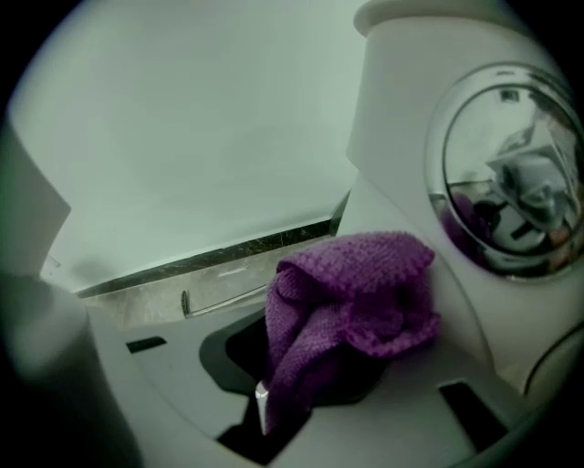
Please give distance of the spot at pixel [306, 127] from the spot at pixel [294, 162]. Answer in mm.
84
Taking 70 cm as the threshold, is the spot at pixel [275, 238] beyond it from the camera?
No
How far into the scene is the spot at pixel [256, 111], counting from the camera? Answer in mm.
197
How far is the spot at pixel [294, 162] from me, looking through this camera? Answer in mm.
309
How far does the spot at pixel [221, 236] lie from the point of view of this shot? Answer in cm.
41.2
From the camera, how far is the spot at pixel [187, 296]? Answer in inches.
16.7
